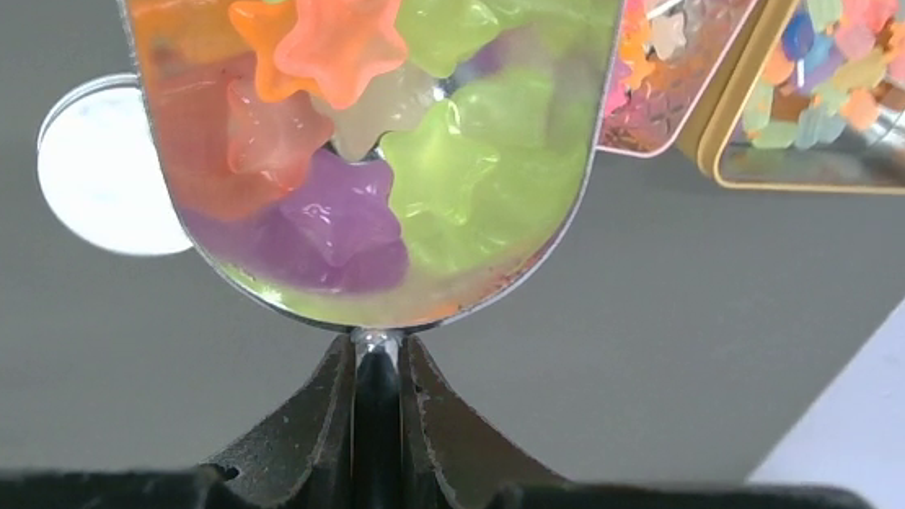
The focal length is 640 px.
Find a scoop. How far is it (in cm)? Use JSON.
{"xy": [372, 48], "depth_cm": 11.9}
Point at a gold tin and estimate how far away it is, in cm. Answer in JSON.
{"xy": [873, 160], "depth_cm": 38.5}
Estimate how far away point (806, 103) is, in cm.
35.8
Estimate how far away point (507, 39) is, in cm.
12.0
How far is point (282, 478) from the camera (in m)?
0.072
